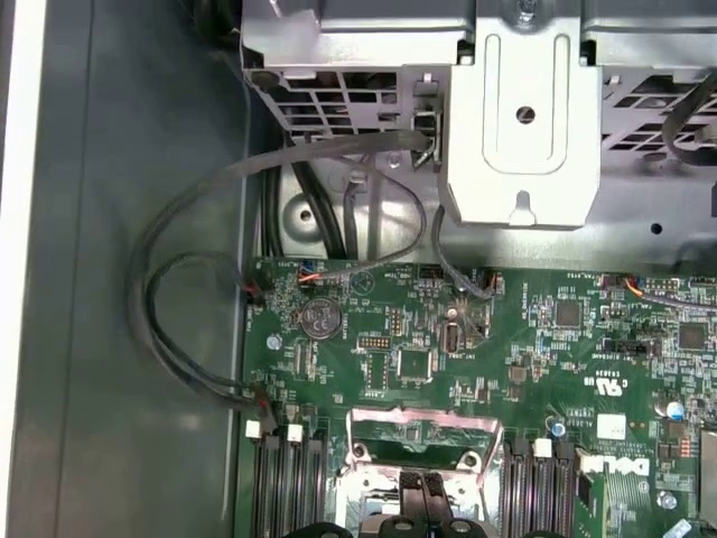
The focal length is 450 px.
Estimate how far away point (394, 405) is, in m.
0.22
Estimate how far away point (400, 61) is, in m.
0.15
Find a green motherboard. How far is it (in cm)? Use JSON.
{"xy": [503, 359], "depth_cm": 22.0}
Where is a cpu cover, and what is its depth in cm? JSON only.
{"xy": [422, 416], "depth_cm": 22.2}
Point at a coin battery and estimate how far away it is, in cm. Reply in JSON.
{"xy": [318, 317], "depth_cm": 22.3}
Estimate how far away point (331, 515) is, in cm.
21.9
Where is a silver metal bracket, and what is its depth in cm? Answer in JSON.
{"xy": [522, 123], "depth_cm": 14.4}
